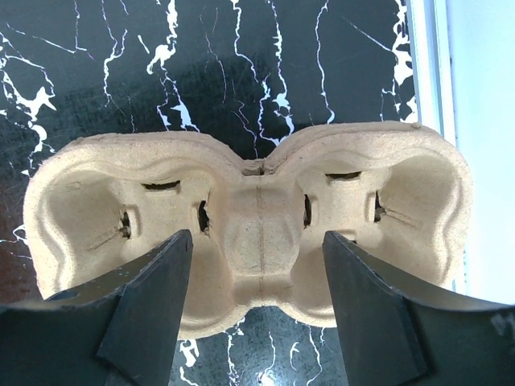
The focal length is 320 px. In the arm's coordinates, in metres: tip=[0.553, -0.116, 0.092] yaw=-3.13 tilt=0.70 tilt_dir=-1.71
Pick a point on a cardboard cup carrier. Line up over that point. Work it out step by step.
Cardboard cup carrier: pixel (249, 225)
Where the gripper would land: (256, 235)
Gap right in the image ~ -0.003 m
Gap up in the image ~ 0.005 m
Image right, in the arm's axes = (cos(yaw), sin(yaw)) = (cos(-3.13), sin(-3.13)) = (-1.000, -0.012)
Image up, in the arm's axes = (-sin(yaw), cos(yaw)) = (0.012, -1.000)
Move = gap right * image right + gap up * image up = -0.003 * (-1.000, -0.012) + 0.005 * (0.012, -1.000) = (0.003, -0.005) m
Goal = tip + move = (0.553, -0.116) + (0.003, -0.005) = (0.556, -0.121) m
Distance to move = sqrt(0.003**2 + (-0.005)**2) = 0.006 m
Lined up before moving (within 0.02 m)? 0.006 < 0.02, so yes
